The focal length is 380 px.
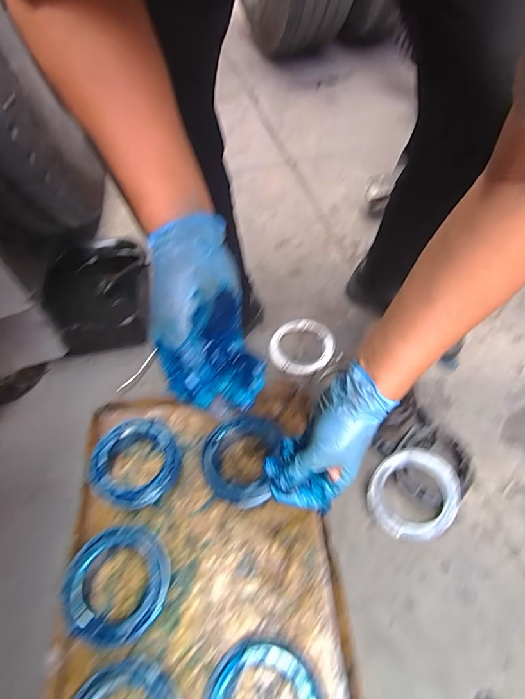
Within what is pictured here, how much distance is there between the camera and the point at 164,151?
0.951ft

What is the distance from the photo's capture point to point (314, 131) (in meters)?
1.264

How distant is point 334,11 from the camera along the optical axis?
4.330 feet

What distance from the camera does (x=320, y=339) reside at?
773mm

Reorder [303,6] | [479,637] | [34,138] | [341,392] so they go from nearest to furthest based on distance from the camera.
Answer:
[341,392] < [479,637] < [34,138] < [303,6]

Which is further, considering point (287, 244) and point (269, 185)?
point (269, 185)

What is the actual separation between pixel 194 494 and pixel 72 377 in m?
0.351

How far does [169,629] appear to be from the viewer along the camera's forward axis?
51.6 cm

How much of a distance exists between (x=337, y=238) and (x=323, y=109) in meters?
0.682

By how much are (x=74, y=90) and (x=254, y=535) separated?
57.2cm

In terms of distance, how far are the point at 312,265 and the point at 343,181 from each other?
1.155ft

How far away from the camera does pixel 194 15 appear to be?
0.385 metres

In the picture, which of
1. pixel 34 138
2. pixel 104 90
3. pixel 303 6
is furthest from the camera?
pixel 303 6

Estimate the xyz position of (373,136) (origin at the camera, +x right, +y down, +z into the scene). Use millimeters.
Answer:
(375, -716, 1281)

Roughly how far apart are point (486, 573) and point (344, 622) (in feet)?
0.701

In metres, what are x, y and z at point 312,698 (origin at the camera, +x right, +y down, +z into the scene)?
(0.058, 0.398, 0.435)

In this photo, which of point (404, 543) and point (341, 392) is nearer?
point (341, 392)

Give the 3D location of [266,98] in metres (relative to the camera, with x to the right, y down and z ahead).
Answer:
(0.015, -0.909, 1.377)

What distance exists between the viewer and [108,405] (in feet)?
2.263

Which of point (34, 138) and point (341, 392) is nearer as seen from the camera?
point (341, 392)

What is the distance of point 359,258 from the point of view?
90.4 cm

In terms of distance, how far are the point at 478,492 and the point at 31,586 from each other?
685mm

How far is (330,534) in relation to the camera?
558mm
